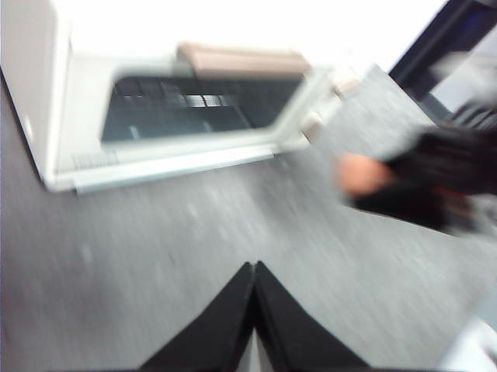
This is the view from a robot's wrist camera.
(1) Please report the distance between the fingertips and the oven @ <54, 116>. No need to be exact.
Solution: The gap is 9 inches.
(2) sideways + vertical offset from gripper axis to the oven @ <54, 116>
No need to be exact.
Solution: Move the gripper 6 inches left and 1 inch up.
